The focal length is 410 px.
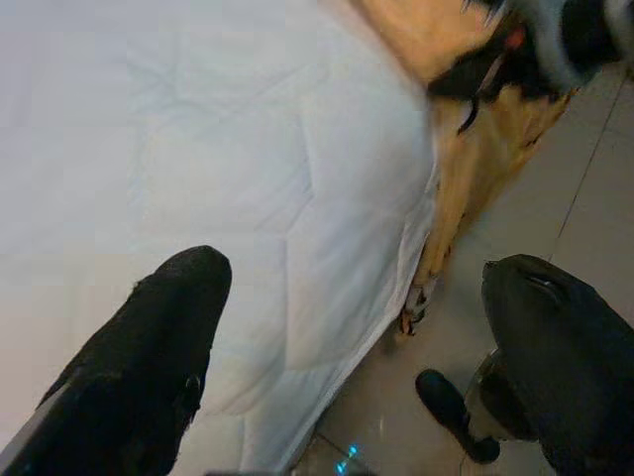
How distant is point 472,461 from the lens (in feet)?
2.405

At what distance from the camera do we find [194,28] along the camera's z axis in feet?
1.040

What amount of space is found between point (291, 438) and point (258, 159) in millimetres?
187

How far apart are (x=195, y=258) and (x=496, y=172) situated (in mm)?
362

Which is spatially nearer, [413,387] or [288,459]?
[288,459]

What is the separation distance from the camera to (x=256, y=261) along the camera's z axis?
244mm

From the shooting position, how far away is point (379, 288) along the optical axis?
12.19 inches

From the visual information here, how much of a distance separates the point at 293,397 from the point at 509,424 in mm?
346

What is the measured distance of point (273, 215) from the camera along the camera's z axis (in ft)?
0.839

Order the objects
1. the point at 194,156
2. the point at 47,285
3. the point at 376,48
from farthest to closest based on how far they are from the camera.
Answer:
the point at 376,48 → the point at 194,156 → the point at 47,285

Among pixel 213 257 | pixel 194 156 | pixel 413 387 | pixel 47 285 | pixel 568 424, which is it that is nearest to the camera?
pixel 568 424

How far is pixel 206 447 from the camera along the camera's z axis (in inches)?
8.58

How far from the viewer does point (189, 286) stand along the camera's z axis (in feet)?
0.261

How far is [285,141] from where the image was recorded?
0.276 m

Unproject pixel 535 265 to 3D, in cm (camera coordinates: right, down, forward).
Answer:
(4.5, 0.5, 8.6)

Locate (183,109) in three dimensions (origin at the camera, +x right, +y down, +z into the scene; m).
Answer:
(-0.099, -0.092, 0.280)

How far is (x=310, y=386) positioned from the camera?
10.61 inches

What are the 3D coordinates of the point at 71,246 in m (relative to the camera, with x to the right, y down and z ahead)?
(-0.147, 0.004, 0.232)

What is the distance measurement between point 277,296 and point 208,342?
16.1cm

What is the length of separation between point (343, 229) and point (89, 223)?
15.7 centimetres

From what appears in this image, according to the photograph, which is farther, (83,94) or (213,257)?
(83,94)

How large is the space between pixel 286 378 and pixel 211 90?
20.7 cm

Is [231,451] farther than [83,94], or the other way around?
[83,94]
